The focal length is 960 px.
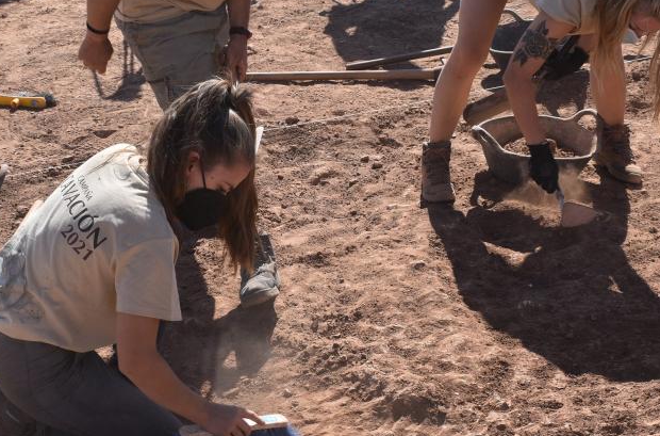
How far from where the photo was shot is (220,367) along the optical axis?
11.3 feet

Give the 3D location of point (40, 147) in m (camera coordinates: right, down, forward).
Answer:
(-1.57, -0.38, 5.30)

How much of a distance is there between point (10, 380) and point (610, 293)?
2175 millimetres

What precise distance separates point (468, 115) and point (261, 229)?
3.96 feet

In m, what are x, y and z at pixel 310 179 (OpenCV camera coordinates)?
(-0.09, -0.19, 4.66)

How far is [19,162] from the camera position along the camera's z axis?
5.14 m

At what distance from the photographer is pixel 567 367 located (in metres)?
3.31

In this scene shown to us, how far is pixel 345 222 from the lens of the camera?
14.0 ft

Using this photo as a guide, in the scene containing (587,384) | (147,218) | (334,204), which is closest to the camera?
(147,218)

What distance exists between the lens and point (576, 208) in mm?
3928

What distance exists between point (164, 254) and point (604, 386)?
1.55 meters

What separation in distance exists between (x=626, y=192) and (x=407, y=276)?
121 cm

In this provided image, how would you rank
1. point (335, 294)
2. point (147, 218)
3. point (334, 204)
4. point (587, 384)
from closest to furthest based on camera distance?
point (147, 218)
point (587, 384)
point (335, 294)
point (334, 204)

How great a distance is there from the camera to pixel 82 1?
767 cm

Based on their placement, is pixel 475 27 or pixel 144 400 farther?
pixel 475 27

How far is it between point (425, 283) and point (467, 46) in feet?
3.25

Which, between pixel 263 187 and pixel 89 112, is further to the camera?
pixel 89 112

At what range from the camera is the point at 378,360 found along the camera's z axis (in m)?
3.33

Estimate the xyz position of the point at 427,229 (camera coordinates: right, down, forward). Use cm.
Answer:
(42, 5, 412)

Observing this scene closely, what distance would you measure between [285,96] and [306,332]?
2.37 meters

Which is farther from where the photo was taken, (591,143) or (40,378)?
(591,143)

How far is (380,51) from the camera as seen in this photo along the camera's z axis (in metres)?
6.36

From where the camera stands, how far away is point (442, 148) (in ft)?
14.0
